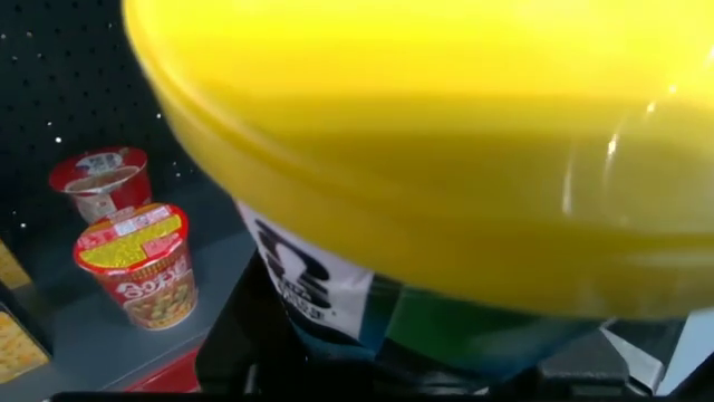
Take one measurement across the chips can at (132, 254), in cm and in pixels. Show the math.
Actual size ≈ 12.5 cm
Edge pixels: (126, 211), (142, 327)
Size in the image = √((142 − 126)² + (327 − 211)²) = 117 px
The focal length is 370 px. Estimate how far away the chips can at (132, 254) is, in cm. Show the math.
Depth = focal length × actual size ÷ size in the image = 370 × 12.5 ÷ 117 = 39.5 cm
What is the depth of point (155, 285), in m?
0.36
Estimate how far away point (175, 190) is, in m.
0.57
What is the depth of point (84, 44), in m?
0.46
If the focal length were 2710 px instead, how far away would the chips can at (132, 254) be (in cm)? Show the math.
Depth = focal length × actual size ÷ size in the image = 2710 × 12.5 ÷ 117 = 289.5 cm
